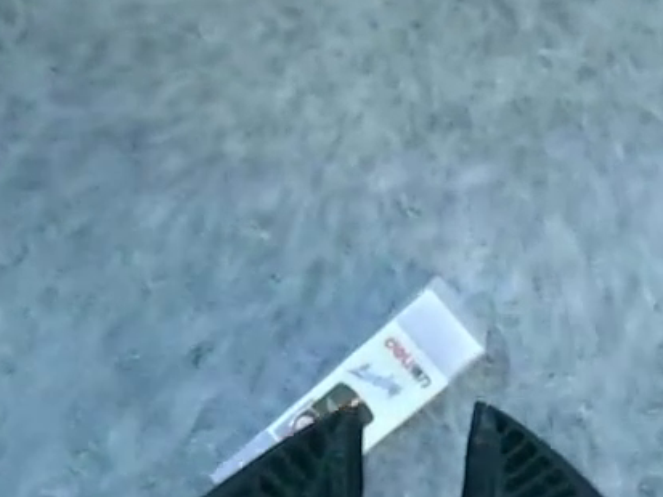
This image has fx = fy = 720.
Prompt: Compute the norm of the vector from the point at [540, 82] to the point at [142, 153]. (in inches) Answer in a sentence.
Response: That's roughly 3.2 in.

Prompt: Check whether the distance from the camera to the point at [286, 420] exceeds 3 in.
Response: yes

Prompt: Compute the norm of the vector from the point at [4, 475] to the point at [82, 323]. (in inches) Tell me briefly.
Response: approx 1.7 in

